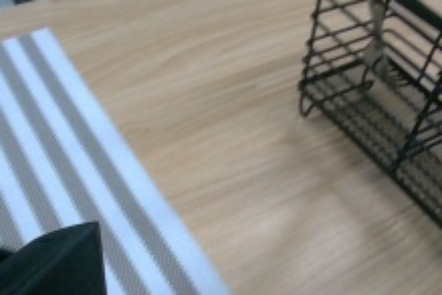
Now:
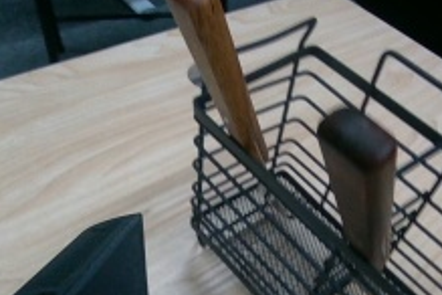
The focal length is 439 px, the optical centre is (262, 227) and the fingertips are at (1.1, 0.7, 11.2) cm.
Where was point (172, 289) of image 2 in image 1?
[276, 147]
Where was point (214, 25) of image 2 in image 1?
out of view
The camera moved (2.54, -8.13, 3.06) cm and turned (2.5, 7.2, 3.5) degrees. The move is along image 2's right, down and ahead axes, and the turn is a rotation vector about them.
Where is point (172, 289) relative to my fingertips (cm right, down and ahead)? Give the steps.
Match in image 1: (276, 147)
Lens distortion: small
Without the rotation = (276, 147) rotated by (-2.5, -7.2, -3.5) degrees = (217, 167)
Parallax in y = 167 − 289 = -122 px
Pixels from centre = 167 − 227 = -60 px
Depth = (focal length × move down − pixels from centre × move ahead) ÷ parallax = (439 × (-8.13) − (-60) × 3.06) ÷ (-122) = (-3569.07 − (-183.6)) ÷ (-122) = -3385.47 ÷ (-122) = 27.7 cm
Right of the camera = (x − centre x) × depth ÷ focal length = (172 − 262) × 27.7 ÷ 439 = -5.7 cm
Down from the camera = (y − centre y) × depth ÷ focal length = (289 − 227) × 27.7 ÷ 439 = 3.9 cm
From the fingertips = (right, down, depth) − fingertips = (-5.7, 3.9, 27.7) − (1.1, 0.7, 11.2) = (-6.8, 3.2, 16.5) cm
If I closed now, would that point be between the fingertips? no
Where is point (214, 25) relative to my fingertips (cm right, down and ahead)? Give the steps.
Match in image 1: out of view, so can't triangulate
Estimated depth ≈ 12.1 cm
Right of the camera = (x − centre x) × depth ÷ focal length = (214 − 262) × 12.1 ÷ 439 = -1.3 cm
Down from the camera = (y − centre y) × depth ÷ focal length = (25 − 227) × 12.1 ÷ 439 = -5.6 cm
From the fingertips = (right, down, depth) − fingertips = (-1.3, -5.6, 12.1) − (1.1, 0.7, 11.2) = (-2.4, -6.3, 0.9) cm
If I closed now, would that point be between the fingertips? no
